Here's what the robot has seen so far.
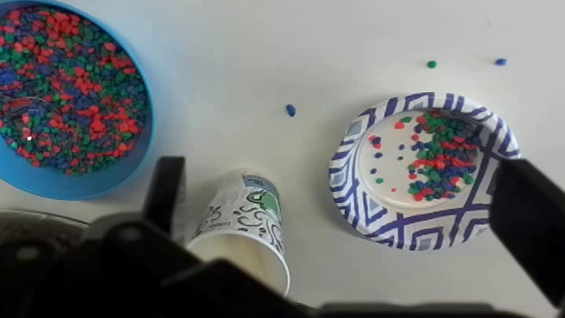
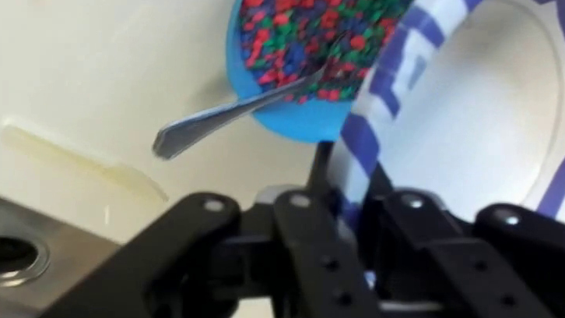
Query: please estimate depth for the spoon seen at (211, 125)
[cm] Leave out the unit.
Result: 32.7
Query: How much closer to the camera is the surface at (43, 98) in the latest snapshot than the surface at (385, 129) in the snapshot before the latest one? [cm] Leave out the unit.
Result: 13.1
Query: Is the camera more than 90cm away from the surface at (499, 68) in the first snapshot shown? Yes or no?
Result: No.
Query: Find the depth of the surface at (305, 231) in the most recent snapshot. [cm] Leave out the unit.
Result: 11.4
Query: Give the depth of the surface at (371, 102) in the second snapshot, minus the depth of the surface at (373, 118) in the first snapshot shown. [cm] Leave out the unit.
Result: -32.9
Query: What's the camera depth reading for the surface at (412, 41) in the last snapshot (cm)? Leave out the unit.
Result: 12.6
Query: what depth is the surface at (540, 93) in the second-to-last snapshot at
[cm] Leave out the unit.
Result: 47.7
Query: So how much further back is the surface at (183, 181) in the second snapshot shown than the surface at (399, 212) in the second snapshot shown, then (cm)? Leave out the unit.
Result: 34.2
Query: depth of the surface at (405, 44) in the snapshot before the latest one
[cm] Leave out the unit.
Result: 46.1
